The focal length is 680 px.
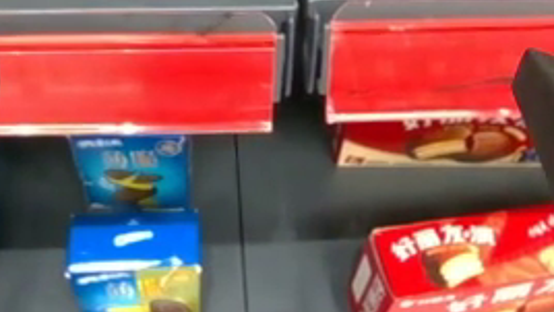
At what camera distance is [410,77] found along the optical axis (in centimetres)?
26.8

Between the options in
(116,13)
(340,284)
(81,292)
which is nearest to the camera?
(116,13)

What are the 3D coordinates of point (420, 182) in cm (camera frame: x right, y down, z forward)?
(14.3, 2.6, 70.6)

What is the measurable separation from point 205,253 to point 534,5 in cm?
44.7

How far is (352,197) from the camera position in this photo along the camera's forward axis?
0.693m

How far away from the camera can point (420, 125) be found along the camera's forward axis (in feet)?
2.176

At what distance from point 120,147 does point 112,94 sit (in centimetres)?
31.9

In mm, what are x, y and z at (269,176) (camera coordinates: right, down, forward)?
(-9, 20, 699)

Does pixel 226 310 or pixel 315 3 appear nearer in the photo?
pixel 315 3

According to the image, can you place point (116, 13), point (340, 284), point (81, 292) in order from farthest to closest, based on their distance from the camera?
point (340, 284), point (81, 292), point (116, 13)

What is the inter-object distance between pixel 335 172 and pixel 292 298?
0.140 m

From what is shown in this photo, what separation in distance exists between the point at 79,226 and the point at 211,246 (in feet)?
0.571

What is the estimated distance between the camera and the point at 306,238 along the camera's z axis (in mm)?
668

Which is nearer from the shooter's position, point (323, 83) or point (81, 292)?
point (323, 83)

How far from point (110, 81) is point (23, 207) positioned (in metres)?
0.433

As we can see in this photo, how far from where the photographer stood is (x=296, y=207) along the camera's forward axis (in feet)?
2.244

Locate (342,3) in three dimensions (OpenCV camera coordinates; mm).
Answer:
(25, -59, 261)

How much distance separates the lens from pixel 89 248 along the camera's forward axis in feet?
1.653

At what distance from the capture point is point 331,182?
2.295 feet

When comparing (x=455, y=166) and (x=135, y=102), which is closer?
(x=135, y=102)

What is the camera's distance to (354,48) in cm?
26.0

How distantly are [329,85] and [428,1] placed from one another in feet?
0.164

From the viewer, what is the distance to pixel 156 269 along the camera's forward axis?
50.7 cm
